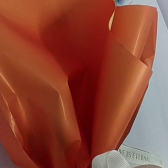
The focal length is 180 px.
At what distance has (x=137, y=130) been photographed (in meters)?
0.300

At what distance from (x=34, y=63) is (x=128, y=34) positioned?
7.7 cm

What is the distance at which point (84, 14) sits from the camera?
12.9 centimetres

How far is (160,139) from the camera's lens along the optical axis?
0.357 meters

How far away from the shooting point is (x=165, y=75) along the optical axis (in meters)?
0.484

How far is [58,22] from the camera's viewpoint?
12.8 centimetres

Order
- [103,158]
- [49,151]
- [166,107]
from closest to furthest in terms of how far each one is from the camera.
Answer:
[103,158], [49,151], [166,107]

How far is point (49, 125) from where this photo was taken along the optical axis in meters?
0.114

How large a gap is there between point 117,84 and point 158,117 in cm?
31.9

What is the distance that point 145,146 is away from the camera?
308 millimetres

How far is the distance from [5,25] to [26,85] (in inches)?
1.56

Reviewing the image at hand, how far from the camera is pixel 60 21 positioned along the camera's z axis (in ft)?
0.421

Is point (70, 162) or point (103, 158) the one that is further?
point (70, 162)

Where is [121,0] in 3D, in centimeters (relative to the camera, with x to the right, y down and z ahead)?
(6.4, -14.9, 29.9)

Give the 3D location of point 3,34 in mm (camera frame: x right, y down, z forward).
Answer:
(-49, -30, 101)

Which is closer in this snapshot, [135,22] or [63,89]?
[63,89]
